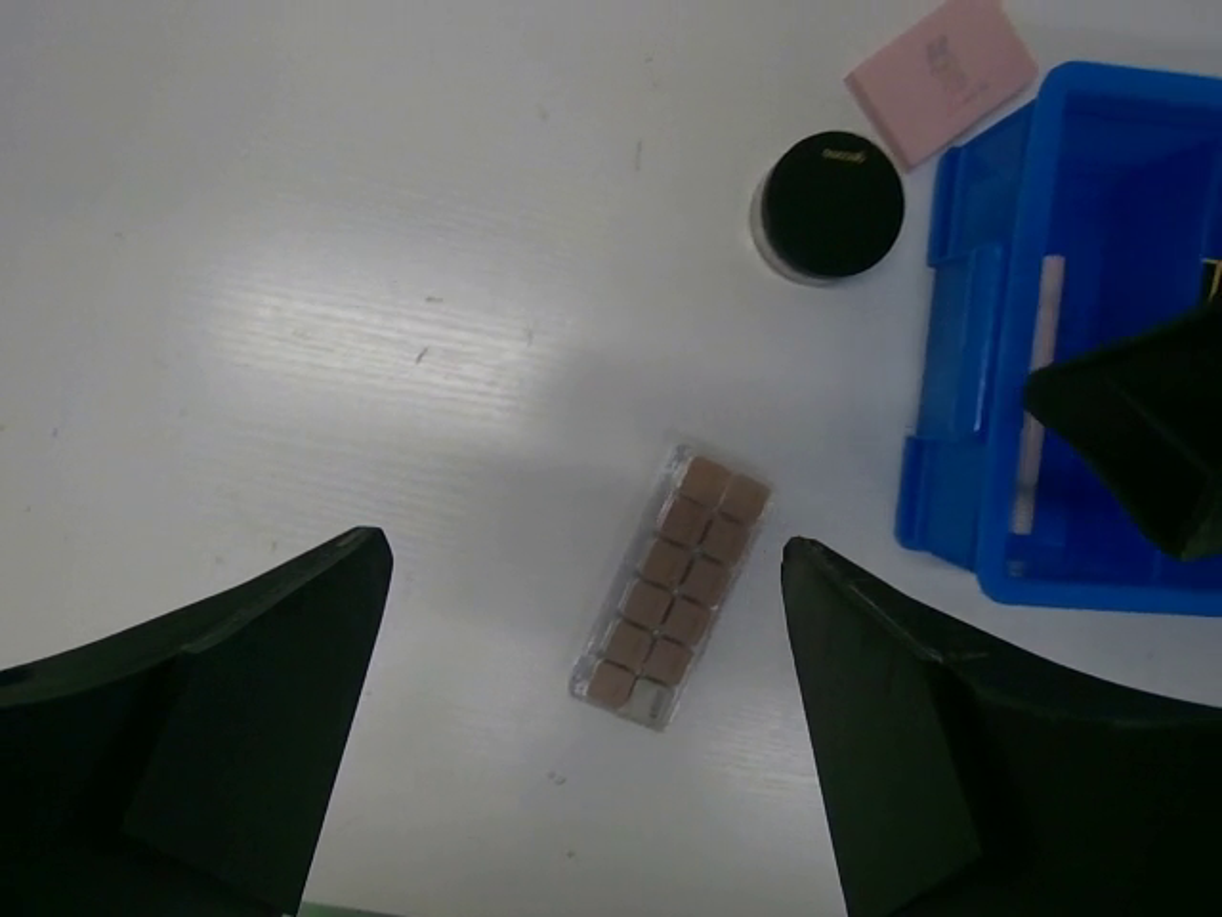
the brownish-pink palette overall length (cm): 12.6
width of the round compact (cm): 6.6
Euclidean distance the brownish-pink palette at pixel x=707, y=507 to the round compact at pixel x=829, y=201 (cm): 14.3
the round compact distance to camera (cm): 32.0
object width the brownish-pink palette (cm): 4.9
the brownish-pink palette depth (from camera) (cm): 34.4
